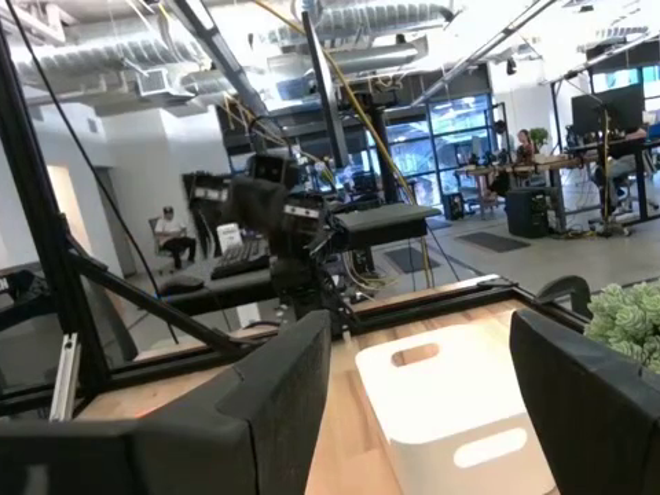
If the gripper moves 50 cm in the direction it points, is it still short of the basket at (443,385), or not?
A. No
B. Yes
A.
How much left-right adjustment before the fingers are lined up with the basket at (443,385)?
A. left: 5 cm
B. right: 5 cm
B.
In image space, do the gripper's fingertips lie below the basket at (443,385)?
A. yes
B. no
B.
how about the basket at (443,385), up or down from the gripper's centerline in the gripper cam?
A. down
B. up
A.
